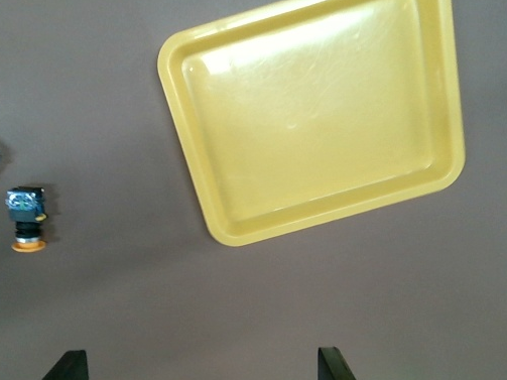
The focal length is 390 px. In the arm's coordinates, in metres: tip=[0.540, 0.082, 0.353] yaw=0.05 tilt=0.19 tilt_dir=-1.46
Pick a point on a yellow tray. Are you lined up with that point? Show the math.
Yellow tray: at (314, 101)
Going straight down, the gripper lands at: (214, 177)
Gap right in the picture ≈ 0.127 m
Gap up in the picture ≈ 0.093 m
Picture right, in the arm's axes = (cos(yaw), sin(yaw)) = (cos(0.05), sin(0.05)) = (0.999, 0.050)
Picture up, in the arm's axes = (-sin(yaw), cos(yaw)) = (-0.050, 0.999)
Move = gap right * picture right + gap up * picture up = 0.127 * (0.999, 0.050) + 0.093 * (-0.050, 0.999) = (0.122, 0.099) m
New position = tip + move = (0.540, 0.082) + (0.122, 0.099) = (0.662, 0.181) m
Distance to move = sqrt(0.122^2 + 0.099^2) = 0.157 m
Lined up (within 0.02 m)? 0.157 >= 0.02, so no
